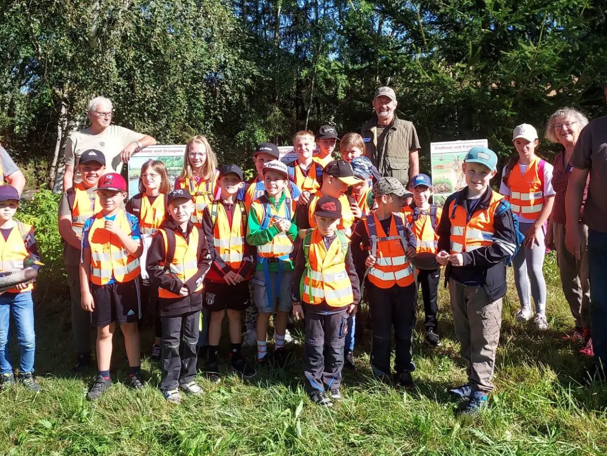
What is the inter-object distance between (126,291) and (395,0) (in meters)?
7.05

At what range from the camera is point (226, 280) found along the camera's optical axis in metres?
4.21

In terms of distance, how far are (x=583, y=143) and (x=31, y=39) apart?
9.49 meters

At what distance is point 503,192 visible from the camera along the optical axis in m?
4.79

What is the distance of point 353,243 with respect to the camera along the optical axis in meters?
4.37

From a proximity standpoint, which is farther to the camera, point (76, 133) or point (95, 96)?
point (95, 96)

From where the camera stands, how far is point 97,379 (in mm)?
4083

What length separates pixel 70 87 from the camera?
991 centimetres

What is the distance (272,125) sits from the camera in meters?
13.4

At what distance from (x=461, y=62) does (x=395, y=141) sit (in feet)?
11.0

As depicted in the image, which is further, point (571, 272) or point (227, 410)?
point (571, 272)

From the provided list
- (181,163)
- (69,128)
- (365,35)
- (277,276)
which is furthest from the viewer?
(69,128)

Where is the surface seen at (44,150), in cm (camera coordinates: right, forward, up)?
(-700, 1395, 210)

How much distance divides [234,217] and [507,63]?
542cm

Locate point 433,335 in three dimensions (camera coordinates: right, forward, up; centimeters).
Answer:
(124, 472, -102)

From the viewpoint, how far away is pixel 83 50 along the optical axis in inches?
372

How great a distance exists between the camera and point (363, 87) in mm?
10871

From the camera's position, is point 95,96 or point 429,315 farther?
point 95,96

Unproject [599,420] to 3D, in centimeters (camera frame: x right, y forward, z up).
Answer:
(192, 317, -125)

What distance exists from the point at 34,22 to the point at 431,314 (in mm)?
8658

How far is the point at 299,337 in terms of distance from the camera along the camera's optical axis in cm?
506

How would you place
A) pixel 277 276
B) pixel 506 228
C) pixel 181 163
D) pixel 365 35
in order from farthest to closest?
pixel 365 35
pixel 181 163
pixel 277 276
pixel 506 228

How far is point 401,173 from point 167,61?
20.9ft
